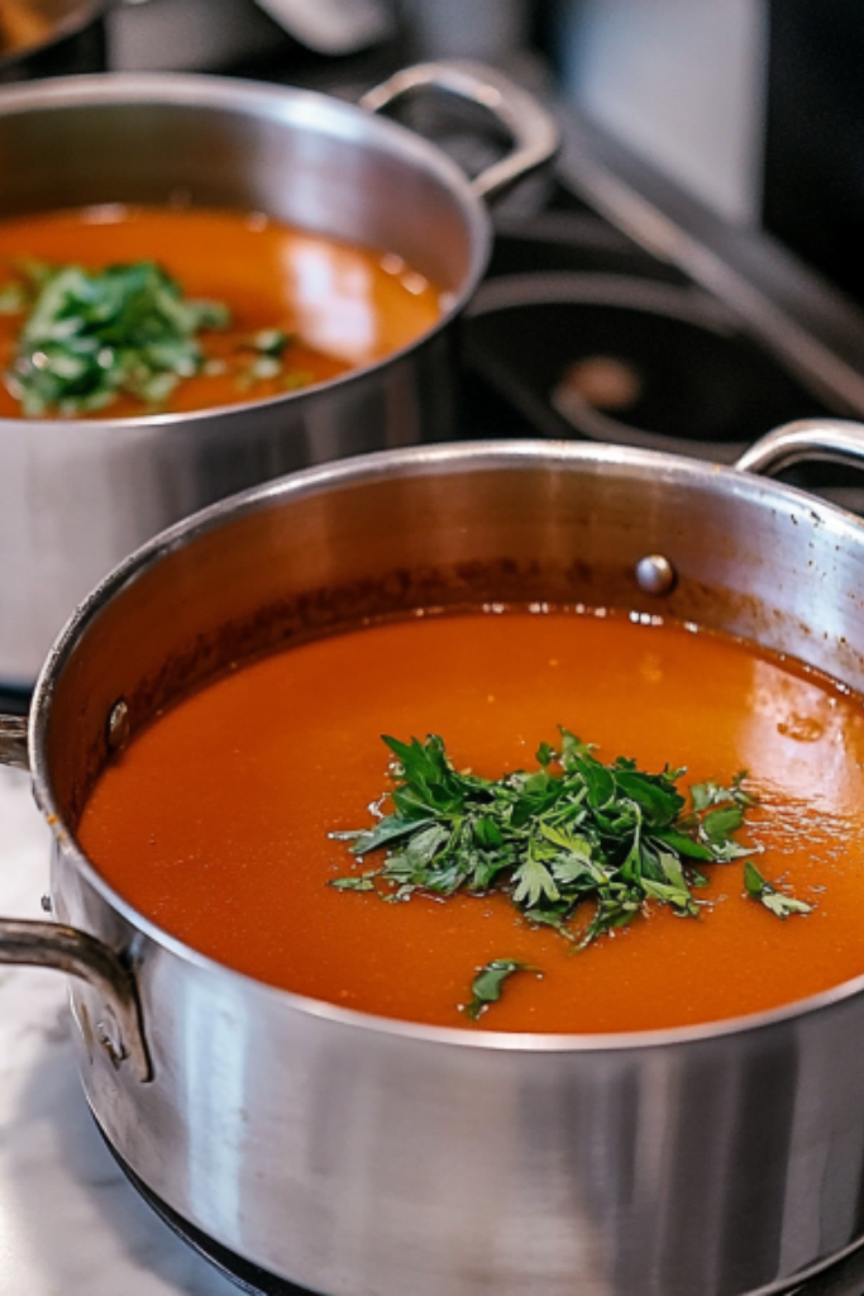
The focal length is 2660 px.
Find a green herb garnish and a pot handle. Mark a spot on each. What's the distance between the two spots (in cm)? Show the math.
Green herb garnish: at (552, 842), depth ≈ 70.6 cm
Pot handle: at (487, 98), depth ≈ 94.8 cm
Difference across the image ≈ 24.7 cm
Depth difference = 94.8 - 70.6 = 24.2 cm
Straight-line distance = sqrt(difference across the image^2 + depth difference^2) = sqrt(24.7^2 + 24.2^2) = 34.6 cm
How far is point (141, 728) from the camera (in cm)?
77.2
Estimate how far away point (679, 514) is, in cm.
77.6
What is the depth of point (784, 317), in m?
1.02
